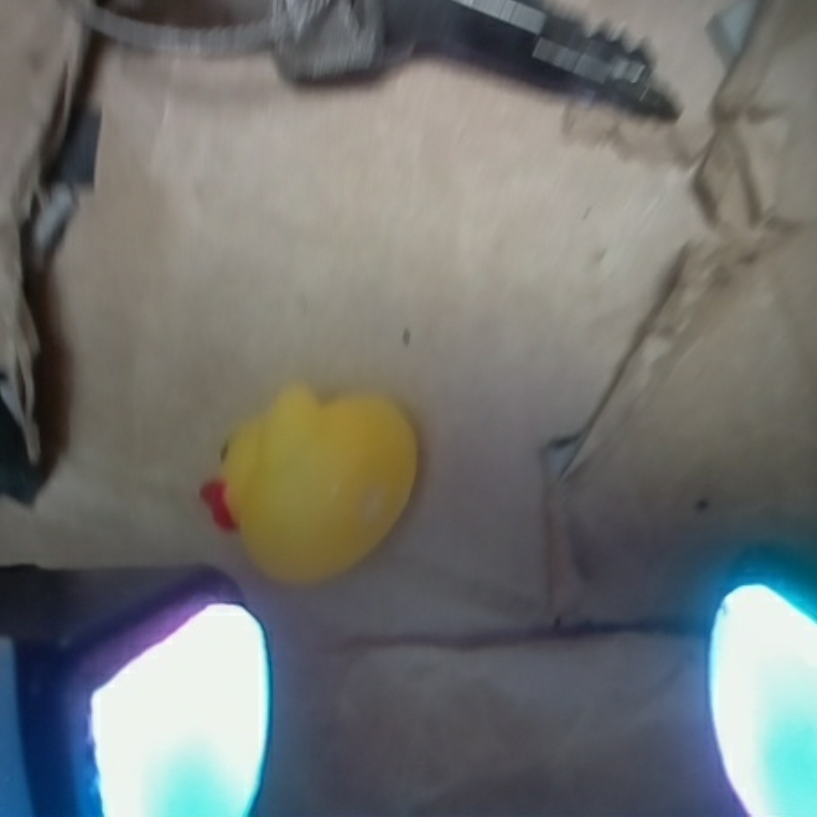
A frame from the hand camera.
At what distance from the camera does the small rounded yellow rubber duck at pixel (318, 480) appear? [inches] Roughly is fine. Don't use digits. Answer: three inches
Could a parallel gripper set to 0.9 inches close around the small rounded yellow rubber duck at pixel (318, 480)? Answer: no
